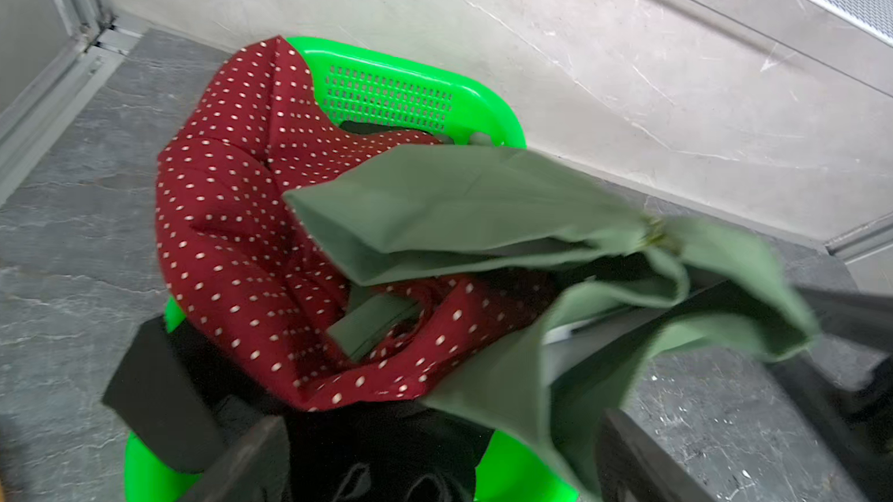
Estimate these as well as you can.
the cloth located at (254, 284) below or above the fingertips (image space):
above
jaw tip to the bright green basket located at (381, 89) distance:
0.371m
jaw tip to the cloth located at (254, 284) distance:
0.167m
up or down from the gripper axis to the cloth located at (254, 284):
down
